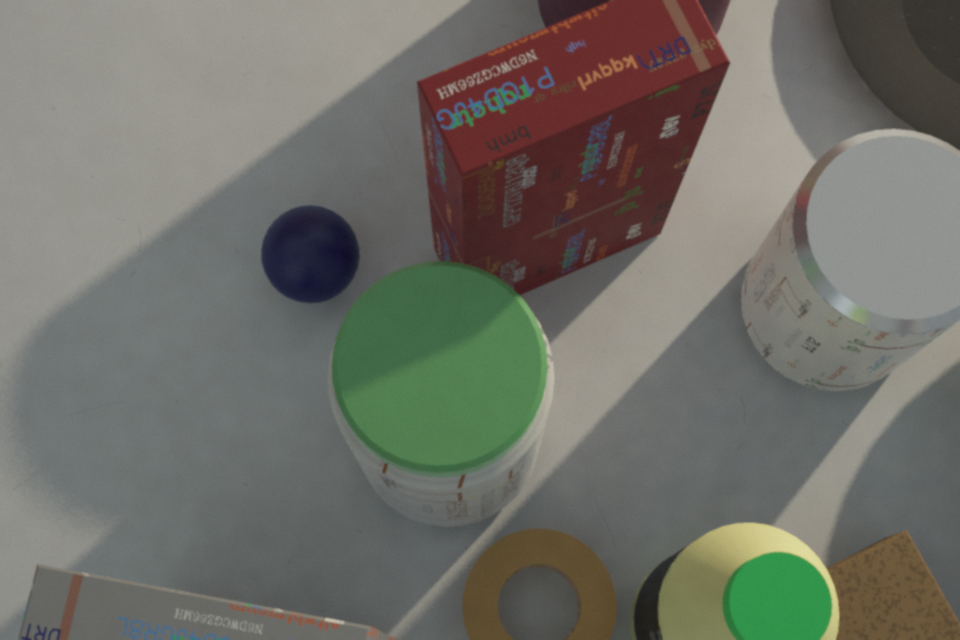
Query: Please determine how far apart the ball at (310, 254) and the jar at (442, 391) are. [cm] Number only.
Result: 13.9
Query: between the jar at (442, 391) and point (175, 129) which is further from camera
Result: point (175, 129)
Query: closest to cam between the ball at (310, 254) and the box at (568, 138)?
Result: box
